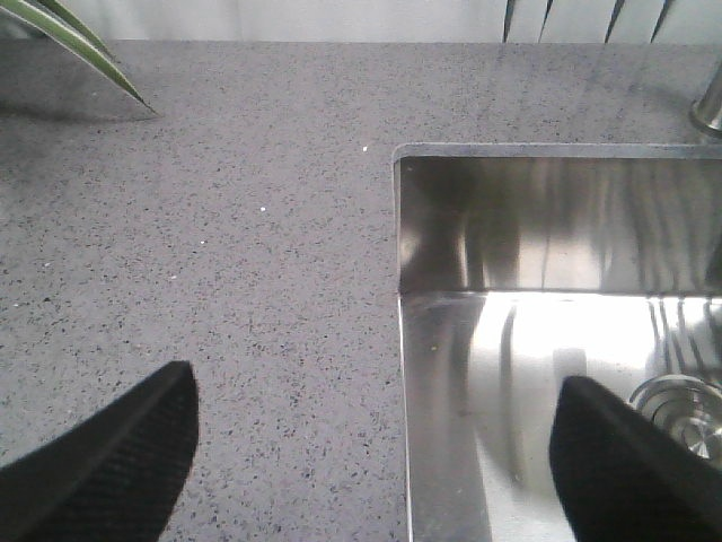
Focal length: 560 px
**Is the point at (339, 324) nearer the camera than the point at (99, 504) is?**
nope

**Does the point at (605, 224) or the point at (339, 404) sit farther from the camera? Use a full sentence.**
Out of the point at (605, 224) and the point at (339, 404), the one further from the camera is the point at (605, 224).

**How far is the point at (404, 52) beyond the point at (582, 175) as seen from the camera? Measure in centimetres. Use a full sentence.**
Depth-wise, the point at (404, 52) exceeds the point at (582, 175) by 11.1 cm.

